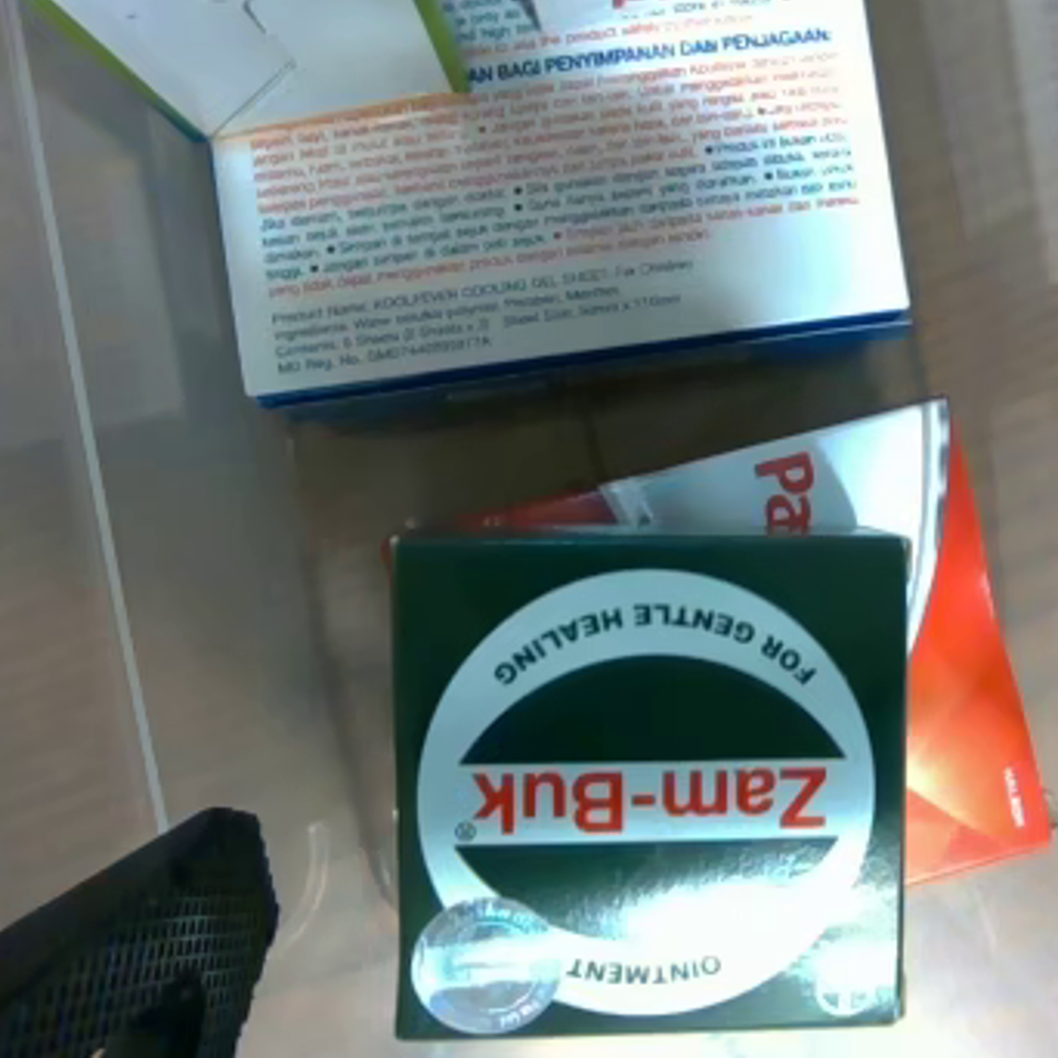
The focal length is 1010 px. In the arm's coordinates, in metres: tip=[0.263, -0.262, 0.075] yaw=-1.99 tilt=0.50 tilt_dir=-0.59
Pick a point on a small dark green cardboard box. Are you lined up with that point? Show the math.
Small dark green cardboard box: pixel (648, 688)
Going straight down, the gripper lands at: (632, 789)
Offset right in the picture: about 0.002 m
Offset up in the picture: about 0.013 m
Picture right, in the arm's axes = (cos(yaw), sin(yaw)) = (cos(-1.99), sin(-1.99)) = (-0.407, -0.913)
Picture up, in the arm's axes = (-sin(yaw), cos(yaw)) = (0.913, -0.407)
Move = offset right * picture right + offset up * picture up = 0.002 * (-0.407, -0.913) + 0.013 * (0.913, -0.407) = (0.011, -0.007) m
New position = tip + move = (0.263, -0.262) + (0.011, -0.007) = (0.274, -0.269) m
Distance to move = sqrt(0.011^2 + (-0.007)^2) = 0.013 m
Lined up (within 0.02 m)? 0.013 < 0.02, so yes
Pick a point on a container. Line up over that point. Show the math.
Container: pixel (100, 536)
Going straight down, the gripper lands at: (632, 789)
Offset right in the picture: about -0.089 m
Offset up in the picture: about 0.030 m
Picture right, in the arm's axes = (cos(yaw), sin(yaw)) = (cos(-1.99), sin(-1.99)) = (-0.407, -0.913)
Picture up, in the arm's axes = (-sin(yaw), cos(yaw)) = (0.913, -0.407)
Move = offset right * picture right + offset up * picture up = -0.089 * (-0.407, -0.913) + 0.030 * (0.913, -0.407) = (0.064, 0.069) m
New position = tip + move = (0.263, -0.262) + (0.064, 0.069) = (0.327, -0.193) m
Distance to move = sqrt(0.064^2 + 0.069^2) = 0.094 m
Lined up before moving (within 0.02 m)? 0.094 >= 0.02, so no
